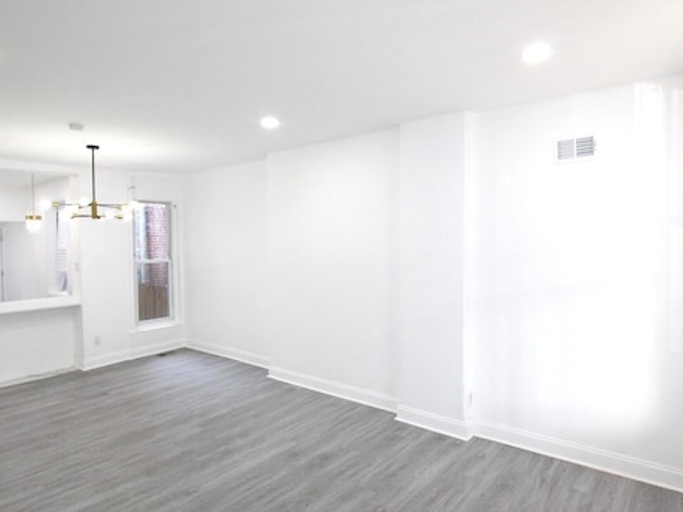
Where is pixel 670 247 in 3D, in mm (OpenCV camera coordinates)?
(2244, -55, 2886)

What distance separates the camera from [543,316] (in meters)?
3.44

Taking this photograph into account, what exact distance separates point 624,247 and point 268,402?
363cm

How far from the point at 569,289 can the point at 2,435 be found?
16.6 ft

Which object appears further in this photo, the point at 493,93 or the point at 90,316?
the point at 90,316

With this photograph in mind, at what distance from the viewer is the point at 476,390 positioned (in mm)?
3790

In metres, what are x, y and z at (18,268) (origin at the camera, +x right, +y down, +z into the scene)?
(-5.76, 0.23, 7.88)

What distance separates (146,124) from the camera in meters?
4.00

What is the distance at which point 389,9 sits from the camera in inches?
80.8

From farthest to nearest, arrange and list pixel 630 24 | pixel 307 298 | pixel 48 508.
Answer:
pixel 307 298 > pixel 48 508 > pixel 630 24

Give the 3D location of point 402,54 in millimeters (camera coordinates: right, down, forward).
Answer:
(363, -1186, 2555)

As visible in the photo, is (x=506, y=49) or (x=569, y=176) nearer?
(x=506, y=49)

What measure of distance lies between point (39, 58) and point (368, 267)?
3111 mm

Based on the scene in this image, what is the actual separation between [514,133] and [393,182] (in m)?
1.22

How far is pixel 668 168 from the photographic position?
2.89 metres

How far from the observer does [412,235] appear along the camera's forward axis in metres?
4.03

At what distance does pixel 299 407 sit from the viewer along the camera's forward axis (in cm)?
452

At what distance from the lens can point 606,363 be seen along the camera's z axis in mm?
3132

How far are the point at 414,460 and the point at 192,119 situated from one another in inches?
135

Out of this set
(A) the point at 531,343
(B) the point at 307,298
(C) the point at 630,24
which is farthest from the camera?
(B) the point at 307,298

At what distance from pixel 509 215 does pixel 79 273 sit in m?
5.58

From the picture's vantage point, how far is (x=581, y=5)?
2009 millimetres

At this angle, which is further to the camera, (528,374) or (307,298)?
(307,298)
